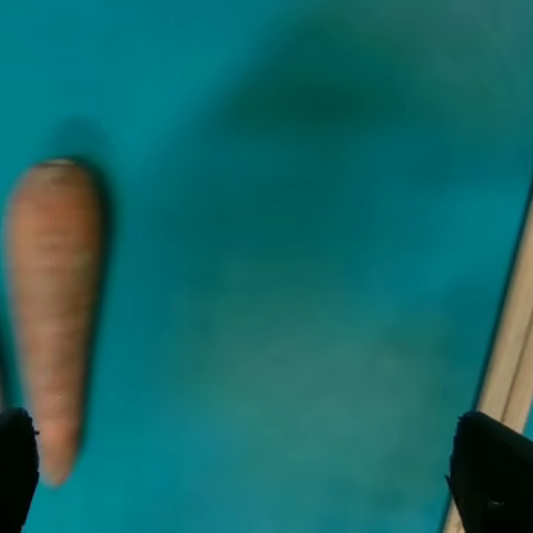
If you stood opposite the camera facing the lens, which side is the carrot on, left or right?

right

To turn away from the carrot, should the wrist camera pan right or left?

right

